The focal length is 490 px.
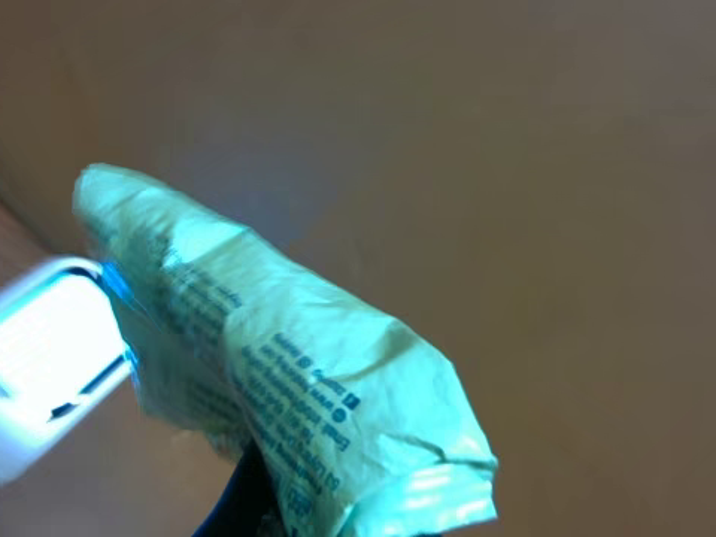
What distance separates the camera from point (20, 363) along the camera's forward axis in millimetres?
276

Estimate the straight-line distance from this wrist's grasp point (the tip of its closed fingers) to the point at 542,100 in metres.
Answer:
0.200

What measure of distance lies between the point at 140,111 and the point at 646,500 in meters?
0.424

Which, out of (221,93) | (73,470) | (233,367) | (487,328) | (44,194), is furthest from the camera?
(44,194)

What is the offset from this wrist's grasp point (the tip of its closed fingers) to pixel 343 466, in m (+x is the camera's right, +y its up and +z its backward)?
(0.003, 0.009, 0.032)

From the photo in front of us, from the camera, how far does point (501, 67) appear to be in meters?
0.230

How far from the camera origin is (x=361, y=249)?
0.304 metres

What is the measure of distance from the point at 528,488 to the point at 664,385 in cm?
13.3

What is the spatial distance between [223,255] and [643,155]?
217 mm

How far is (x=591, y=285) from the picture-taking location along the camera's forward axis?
26.8 cm

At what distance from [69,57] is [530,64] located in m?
0.287

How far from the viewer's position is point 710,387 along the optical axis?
0.907 ft

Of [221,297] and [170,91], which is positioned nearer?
[221,297]

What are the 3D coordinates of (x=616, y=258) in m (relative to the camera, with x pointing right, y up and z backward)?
(0.134, 0.005, -0.257)

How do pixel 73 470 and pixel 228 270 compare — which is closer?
pixel 228 270

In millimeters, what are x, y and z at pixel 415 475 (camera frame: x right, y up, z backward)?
(8, -28, -65)

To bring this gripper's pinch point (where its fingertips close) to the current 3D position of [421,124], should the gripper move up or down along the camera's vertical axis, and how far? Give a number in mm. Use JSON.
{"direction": "up", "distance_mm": 110}

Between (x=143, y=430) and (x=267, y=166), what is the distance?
0.235 meters

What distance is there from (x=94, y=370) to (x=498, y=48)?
29.4 cm

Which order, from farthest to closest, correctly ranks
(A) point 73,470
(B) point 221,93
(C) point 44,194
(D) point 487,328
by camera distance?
1. (C) point 44,194
2. (A) point 73,470
3. (D) point 487,328
4. (B) point 221,93

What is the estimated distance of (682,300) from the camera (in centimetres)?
25.7

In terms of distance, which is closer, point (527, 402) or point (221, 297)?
point (221, 297)

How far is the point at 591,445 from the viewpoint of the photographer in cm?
32.4

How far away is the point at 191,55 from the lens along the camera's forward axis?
277 millimetres

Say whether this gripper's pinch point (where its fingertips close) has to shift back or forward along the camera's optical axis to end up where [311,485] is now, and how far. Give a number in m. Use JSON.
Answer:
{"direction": "back", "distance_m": 0.030}

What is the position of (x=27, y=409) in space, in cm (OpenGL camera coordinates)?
(-19.4, -8.3, -27.2)

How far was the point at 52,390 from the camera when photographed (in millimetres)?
282
